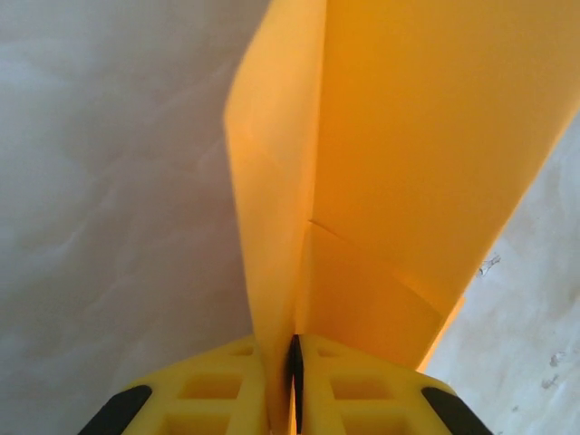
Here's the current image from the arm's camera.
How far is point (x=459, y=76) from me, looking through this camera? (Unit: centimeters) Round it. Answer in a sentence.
The distance from the camera to point (x=459, y=76) is 11 centimeters.

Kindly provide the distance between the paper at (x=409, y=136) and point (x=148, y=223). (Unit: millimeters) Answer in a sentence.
Taking depth into account, the paper at (x=409, y=136) and point (x=148, y=223) are 77 millimeters apart.

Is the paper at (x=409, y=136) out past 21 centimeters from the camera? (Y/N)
N.

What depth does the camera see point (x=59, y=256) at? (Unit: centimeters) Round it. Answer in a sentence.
In this image, the depth of point (x=59, y=256) is roughly 8 centimeters.

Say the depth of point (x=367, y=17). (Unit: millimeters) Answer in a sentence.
Point (x=367, y=17) sits 98 millimeters from the camera.

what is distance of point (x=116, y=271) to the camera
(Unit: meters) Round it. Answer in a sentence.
Along the camera's viewing axis, point (x=116, y=271) is 0.08 meters out.

